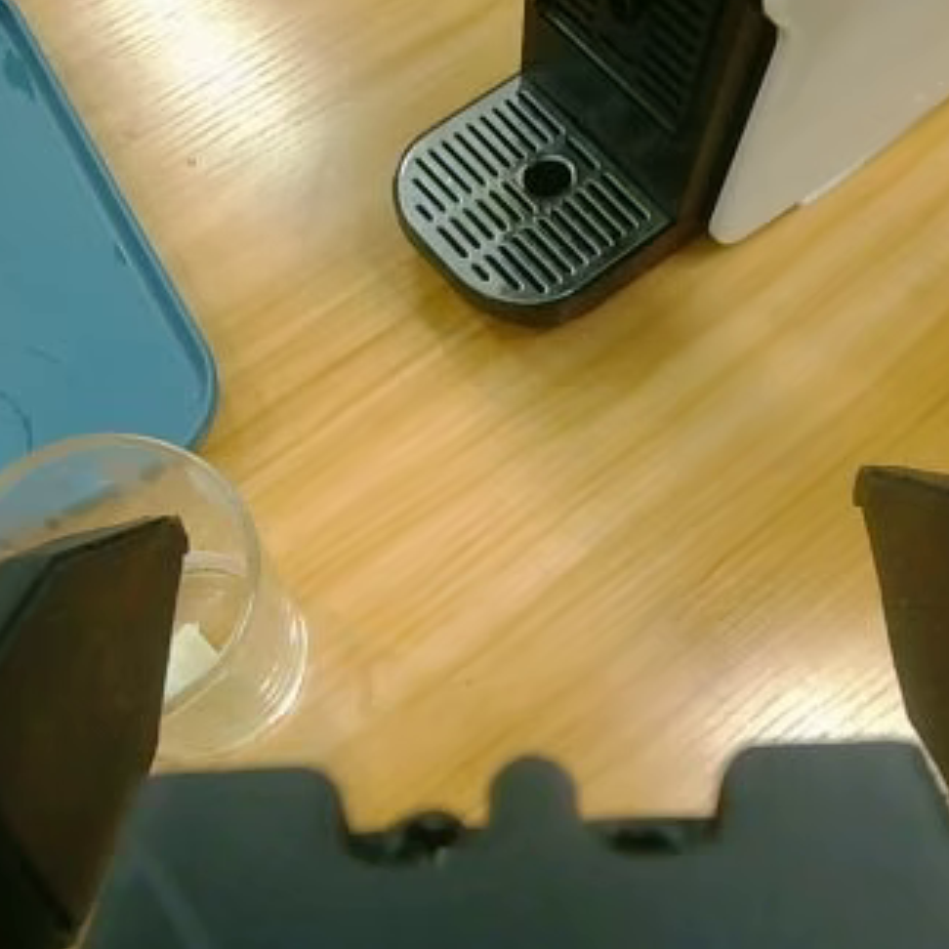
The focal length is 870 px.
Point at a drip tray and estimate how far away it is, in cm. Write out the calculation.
Location: (511, 197)
Edge pixels: (439, 127), (593, 281)
Size in pixels = √((593 - 439)² + (281 - 127)²) = 218 px
Real size ≈ 8.0 cm
Depth = focal length · real size / size in pixels = 870 · 8.0 / 218 = 31.9 cm
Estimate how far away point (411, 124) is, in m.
0.34
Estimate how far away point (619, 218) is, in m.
0.31
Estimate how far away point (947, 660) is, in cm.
9.9
